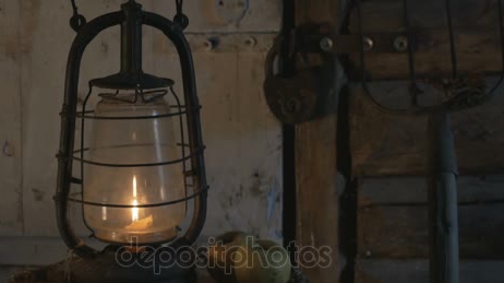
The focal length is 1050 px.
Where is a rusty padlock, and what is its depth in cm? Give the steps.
Position in the image: (291, 92)
Opposite edges: (267, 54), (309, 119)
Size in the image = √((309 - 267)² + (119 - 54)²) = 77 px
Real size ≈ 10.7 cm
Distance = focal length × real size / size in the image = 1050 × 10.7 / 77 = 145.9 cm
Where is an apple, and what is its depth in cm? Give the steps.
Position in the image: (262, 268)
Opposite edges: (234, 262), (289, 271)
Size in the image = √((289 - 234)² + (271 - 262)²) = 56 px
Real size ≈ 6.4 cm
Distance = focal length × real size / size in the image = 1050 × 6.4 / 56 = 120.0 cm
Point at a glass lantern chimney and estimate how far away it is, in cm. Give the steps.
Position in the image: (134, 177)
Opposite edges: (131, 91), (135, 244)
Size in the image = √((135 - 131)² + (244 - 91)²) = 153 px
Real size ≈ 17.5 cm
Distance = focal length × real size / size in the image = 1050 × 17.5 / 153 = 120.1 cm
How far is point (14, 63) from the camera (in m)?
1.482
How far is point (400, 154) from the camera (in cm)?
144.6
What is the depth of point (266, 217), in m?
1.482
